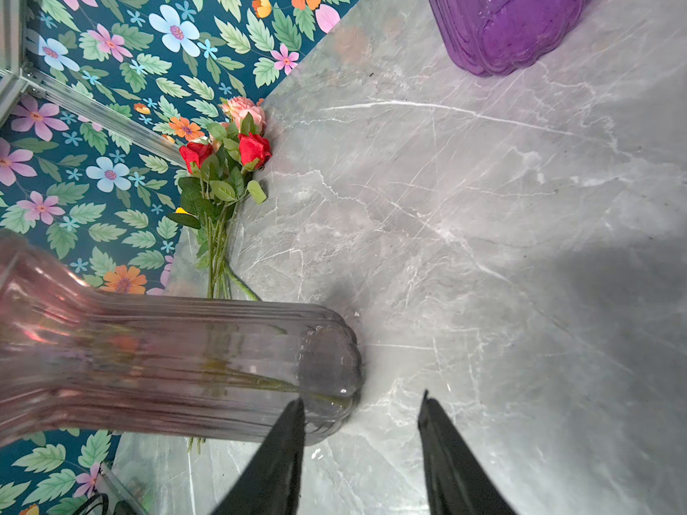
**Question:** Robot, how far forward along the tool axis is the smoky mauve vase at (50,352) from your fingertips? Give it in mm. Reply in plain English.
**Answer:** The approach-axis offset between the TCP and the smoky mauve vase at (50,352) is 26 mm.

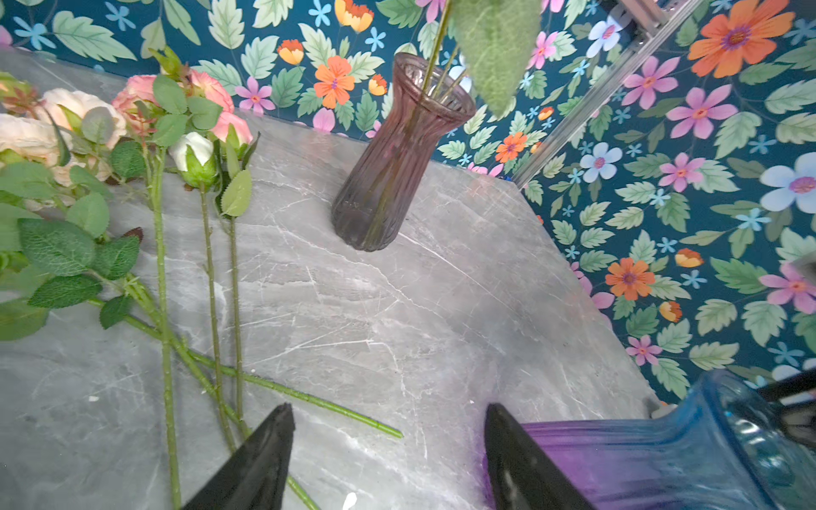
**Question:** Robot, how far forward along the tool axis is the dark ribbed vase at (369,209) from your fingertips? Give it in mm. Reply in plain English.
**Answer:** The approach-axis offset between the TCP and the dark ribbed vase at (369,209) is 293 mm.

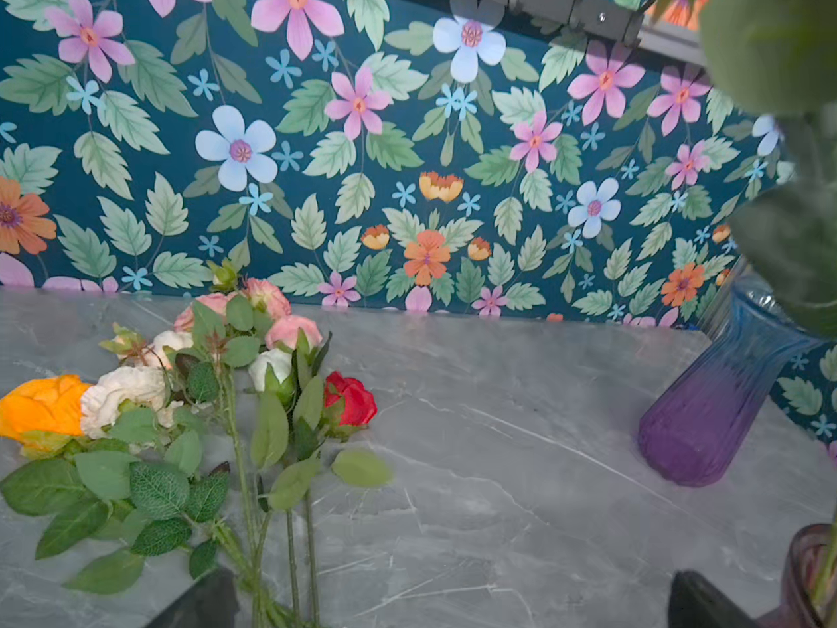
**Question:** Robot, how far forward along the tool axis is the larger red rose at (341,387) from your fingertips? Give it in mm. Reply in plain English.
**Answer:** The approach-axis offset between the TCP and the larger red rose at (341,387) is 321 mm.

